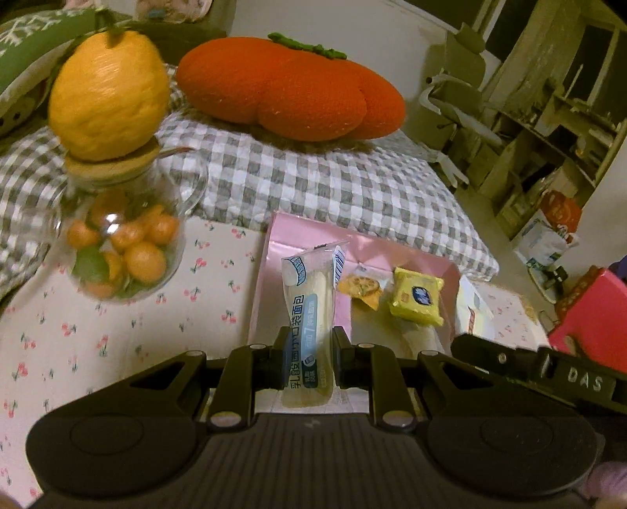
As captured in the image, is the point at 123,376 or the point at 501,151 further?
the point at 501,151

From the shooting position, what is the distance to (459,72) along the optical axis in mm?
1400

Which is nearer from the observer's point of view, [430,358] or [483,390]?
[483,390]

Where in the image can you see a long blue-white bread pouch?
(310,313)

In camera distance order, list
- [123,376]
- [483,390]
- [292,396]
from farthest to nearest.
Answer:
[123,376] > [292,396] > [483,390]

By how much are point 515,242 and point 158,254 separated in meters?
1.884

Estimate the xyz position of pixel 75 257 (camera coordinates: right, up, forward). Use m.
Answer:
(-0.205, 0.007, 0.193)

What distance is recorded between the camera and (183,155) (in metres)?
0.294

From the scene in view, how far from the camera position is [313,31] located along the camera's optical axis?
149.1 cm

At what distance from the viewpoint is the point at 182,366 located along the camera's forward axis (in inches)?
3.31

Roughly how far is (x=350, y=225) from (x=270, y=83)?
20.0 cm

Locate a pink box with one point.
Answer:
(274, 251)

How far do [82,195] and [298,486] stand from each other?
235 millimetres

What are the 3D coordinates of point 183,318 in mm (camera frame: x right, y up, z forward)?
(-113, -46, 239)

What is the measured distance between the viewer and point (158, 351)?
209 mm

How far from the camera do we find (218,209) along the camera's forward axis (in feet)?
1.066

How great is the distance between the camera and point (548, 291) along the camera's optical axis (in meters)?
1.251

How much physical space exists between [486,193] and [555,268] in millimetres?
912

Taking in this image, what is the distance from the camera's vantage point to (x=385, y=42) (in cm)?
152.7
